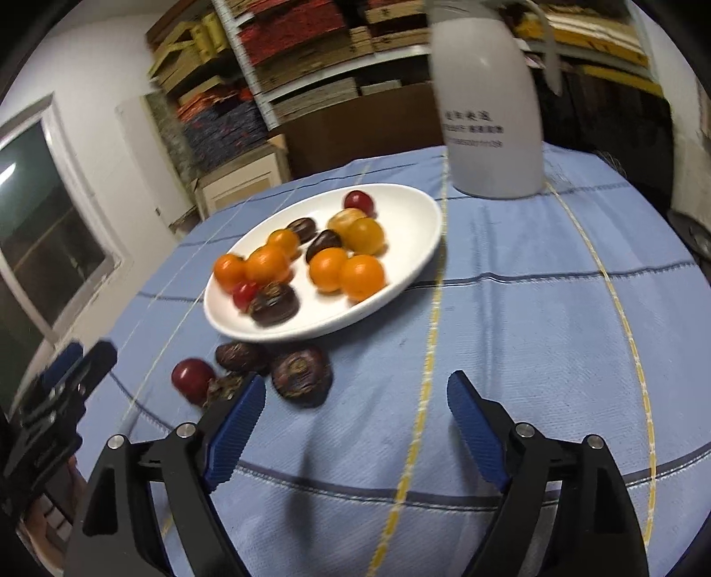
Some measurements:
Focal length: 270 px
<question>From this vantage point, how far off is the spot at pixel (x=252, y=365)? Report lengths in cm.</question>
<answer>18.5 cm</answer>
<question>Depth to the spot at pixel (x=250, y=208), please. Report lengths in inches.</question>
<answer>22.0 in</answer>
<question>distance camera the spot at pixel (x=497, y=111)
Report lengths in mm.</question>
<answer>215 mm</answer>
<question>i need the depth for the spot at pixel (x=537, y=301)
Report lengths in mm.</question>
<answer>172 mm</answer>
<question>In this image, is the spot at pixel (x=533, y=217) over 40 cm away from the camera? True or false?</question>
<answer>false</answer>
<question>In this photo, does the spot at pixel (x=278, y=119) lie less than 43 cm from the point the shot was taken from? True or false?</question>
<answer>false</answer>
